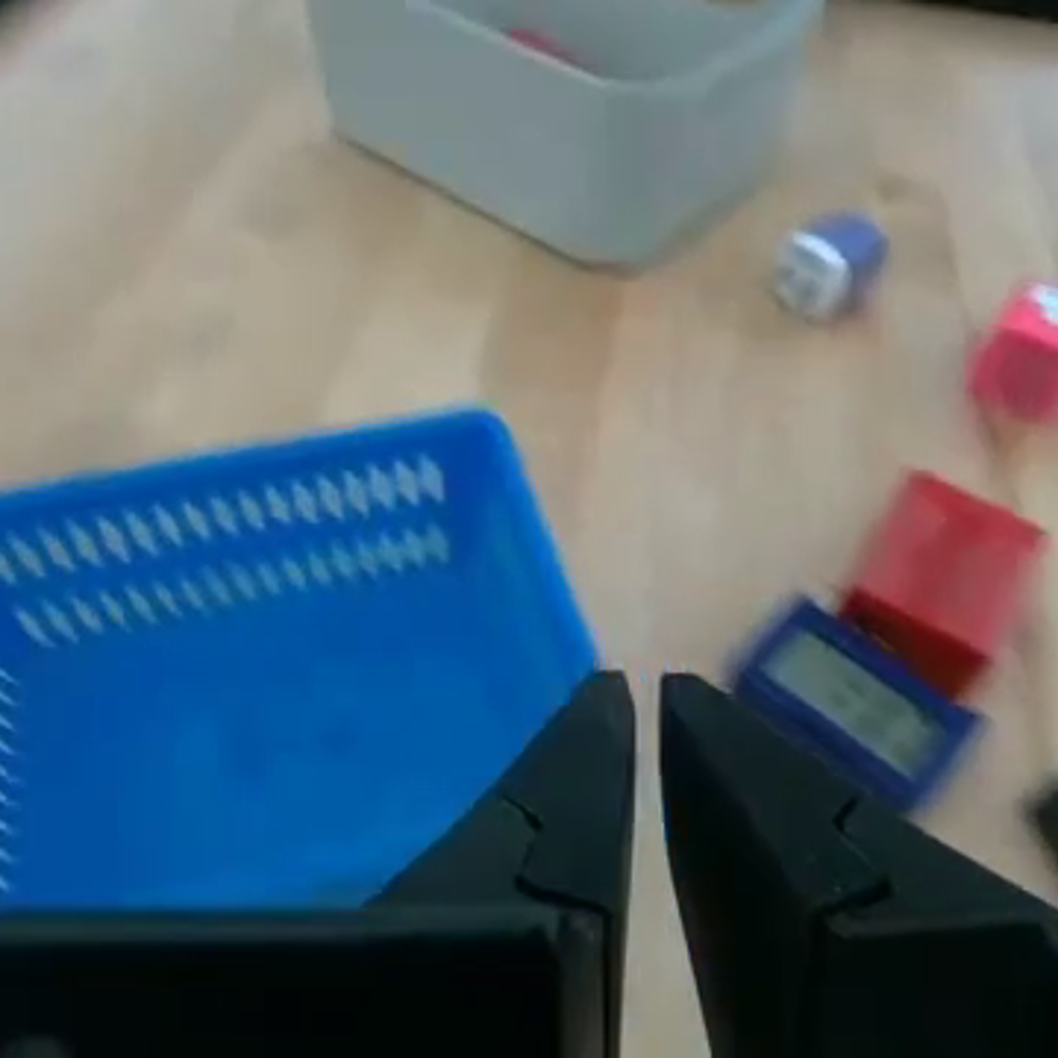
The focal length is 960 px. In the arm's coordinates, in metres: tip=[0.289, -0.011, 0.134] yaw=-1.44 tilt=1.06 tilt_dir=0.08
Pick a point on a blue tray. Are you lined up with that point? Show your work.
Blue tray: pixel (210, 692)
Spot straight below the gripper: (540, 1028)
Error right in the image: about -0.093 m
Error up in the image: about 0.083 m
Image right, in the arm's axes = (cos(yaw), sin(yaw)) = (cos(-1.44), sin(-1.44)) = (0.130, -0.991)
Image up, in the arm's axes = (-sin(yaw), cos(yaw)) = (0.991, 0.130)
Move = error right * image right + error up * image up = -0.093 * (0.130, -0.991) + 0.083 * (0.991, 0.130) = (0.070, 0.103) m
New position = tip + move = (0.289, -0.011) + (0.070, 0.103) = (0.359, 0.092) m
Length of the move = sqrt(0.070^2 + 0.103^2) = 0.125 m
Lined up (within 0.02 m)? 0.125 >= 0.02, so no
